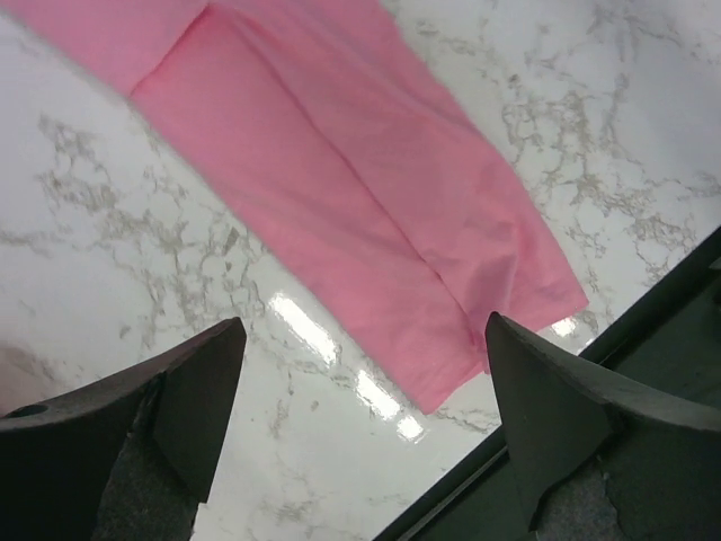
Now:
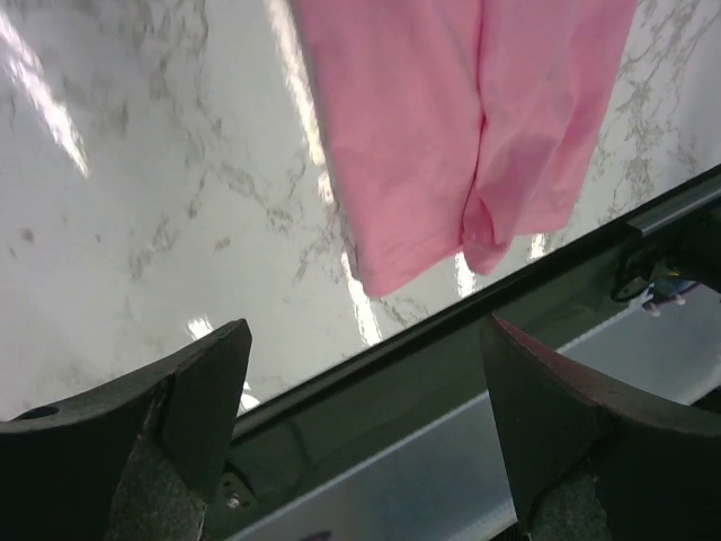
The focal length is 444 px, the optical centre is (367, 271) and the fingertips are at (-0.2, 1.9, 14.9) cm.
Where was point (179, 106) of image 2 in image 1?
[264, 342]
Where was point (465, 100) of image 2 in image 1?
[415, 268]
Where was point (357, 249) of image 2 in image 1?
[398, 384]
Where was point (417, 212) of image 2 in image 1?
[426, 346]
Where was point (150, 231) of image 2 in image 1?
[274, 409]
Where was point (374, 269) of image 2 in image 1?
[413, 394]
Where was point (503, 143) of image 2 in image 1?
[469, 276]
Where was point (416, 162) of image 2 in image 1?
[408, 316]
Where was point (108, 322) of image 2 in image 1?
[272, 468]
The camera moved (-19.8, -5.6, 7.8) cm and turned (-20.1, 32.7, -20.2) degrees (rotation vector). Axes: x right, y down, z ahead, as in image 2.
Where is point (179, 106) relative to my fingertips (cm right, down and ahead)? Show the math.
Match in image 1: (264, 342)
Lens distortion: small
Corrected for the turn = (264, 342) rotated by (20.1, -32.7, 20.2) degrees = (-90, 61)
Shift in x = -90 - 179 = -269 px
Pixels from centre = -90 - 367 = -457 px
Depth = (focal length * move right - pixels from centre * move ahead) / shift = (444 * (-19.8) - (-457) * 7.8) / (-269) = (-8791.2 - (-3564.6)) / (-269) = -5226.6 / (-269) = 19.4 cm
Right of the camera = (x - centre x) * depth / focal length = (179 - 367) * 19.4 / 444 = -8.2 cm
Down from the camera = (y - centre y) * depth / focal length = (106 - 271) * 19.4 / 444 = -7.2 cm
From the fingertips = (right, down, depth) - fingertips = (-8.2, -7.2, 19.4) - (-0.2, 1.9, 14.9) = (-8.0, -9.1, 4.5) cm
Between the fingers? no
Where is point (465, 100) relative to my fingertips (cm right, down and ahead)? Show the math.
Match in image 1: (415, 268)
Lens distortion: small
Corrected for the turn = (415, 268) rotated by (20.1, -32.7, 20.2) degrees = (172, 63)
Shift in x = 172 - 465 = -293 px
Pixels from centre = 172 - 367 = -195 px
Depth = (focal length * move right - pixels from centre * move ahead) / shift = (444 * (-19.8) - (-195) * 7.8) / (-293) = (-8791.2 - (-1521)) / (-293) = -7270.2 / (-293) = 24.8 cm
Right of the camera = (x - centre x) * depth / focal length = (465 - 367) * 24.8 / 444 = 5.5 cm
Down from the camera = (y - centre y) * depth / focal length = (100 - 271) * 24.8 / 444 = -9.6 cm
From the fingertips = (right, down, depth) - fingertips = (5.5, -9.6, 24.8) - (-0.2, 1.9, 14.9) = (5.7, -11.5, 9.9) cm
Between the fingers? no
